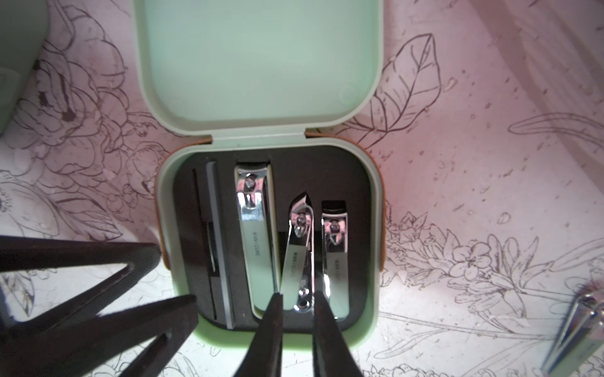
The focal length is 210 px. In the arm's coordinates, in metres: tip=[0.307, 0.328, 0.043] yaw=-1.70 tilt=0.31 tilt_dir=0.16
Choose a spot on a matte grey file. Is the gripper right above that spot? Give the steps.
Matte grey file: at (217, 248)
Where the gripper would land: (301, 281)
Error right in the picture ≈ -0.044 m
Error up in the picture ≈ 0.014 m
Picture right, in the arm's axes = (cos(yaw), sin(yaw)) = (cos(-1.70), sin(-1.70)) = (-0.129, -0.992)
Picture up, in the arm's axes = (-sin(yaw), cos(yaw)) = (0.992, -0.129)
Move = error right * picture right + error up * picture up = -0.044 * (-0.129, -0.992) + 0.014 * (0.992, -0.129) = (0.020, 0.042) m
New position = tip + move = (0.307, 0.328) + (0.020, 0.042) = (0.327, 0.370) m
Length of the move = sqrt(0.020^2 + 0.042^2) = 0.047 m
Lined up (within 0.02 m)? 0.047 >= 0.02, so no
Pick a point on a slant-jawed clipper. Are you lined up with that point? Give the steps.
Slant-jawed clipper: at (299, 248)
Where the gripper would land: (301, 281)
Error right in the picture ≈ -0.001 m
Error up in the picture ≈ 0.017 m
Picture right, in the arm's axes = (cos(yaw), sin(yaw)) = (cos(-1.70), sin(-1.70)) = (-0.129, -0.992)
Picture up, in the arm's axes = (-sin(yaw), cos(yaw)) = (0.992, -0.129)
Move = error right * picture right + error up * picture up = -0.001 * (-0.129, -0.992) + 0.017 * (0.992, -0.129) = (0.017, -0.001) m
New position = tip + move = (0.307, 0.328) + (0.017, -0.001) = (0.324, 0.327) m
Length of the move = sqrt(0.017^2 + (-0.001)^2) = 0.017 m
Lined up (within 0.02 m)? 0.017 < 0.02, so yes
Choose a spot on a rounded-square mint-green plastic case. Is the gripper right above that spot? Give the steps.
Rounded-square mint-green plastic case: at (376, 228)
Where the gripper would land: (301, 281)
Error right in the picture ≈ 0.035 m
Error up in the picture ≈ 0.030 m
Picture right, in the arm's axes = (cos(yaw), sin(yaw)) = (cos(-1.70), sin(-1.70)) = (-0.129, -0.992)
Picture up, in the arm's axes = (-sin(yaw), cos(yaw)) = (0.992, -0.129)
Move = error right * picture right + error up * picture up = 0.035 * (-0.129, -0.992) + 0.030 * (0.992, -0.129) = (0.025, -0.039) m
New position = tip + move = (0.307, 0.328) + (0.025, -0.039) = (0.332, 0.289) m
Length of the move = sqrt(0.025^2 + (-0.039)^2) = 0.046 m
Lined up (within 0.02 m)? 0.046 >= 0.02, so no
